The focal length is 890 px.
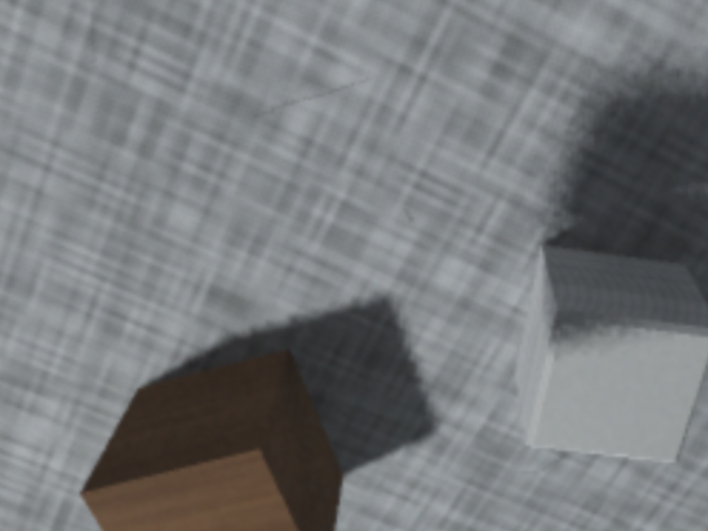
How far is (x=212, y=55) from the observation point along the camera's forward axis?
0.610 ft

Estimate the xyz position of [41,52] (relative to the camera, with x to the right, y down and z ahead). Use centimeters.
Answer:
(-6.2, -4.3, 18.9)

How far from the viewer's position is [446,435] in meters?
0.221

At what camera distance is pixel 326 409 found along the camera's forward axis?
0.221m

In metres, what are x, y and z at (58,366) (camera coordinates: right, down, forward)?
(-0.070, 0.024, 0.222)

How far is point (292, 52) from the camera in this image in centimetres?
18.4

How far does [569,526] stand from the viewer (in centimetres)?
23.0

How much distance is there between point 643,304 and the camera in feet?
0.570

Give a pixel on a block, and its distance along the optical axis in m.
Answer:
[612, 355], 0.170 m

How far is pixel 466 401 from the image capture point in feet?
0.709

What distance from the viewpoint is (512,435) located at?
219 millimetres
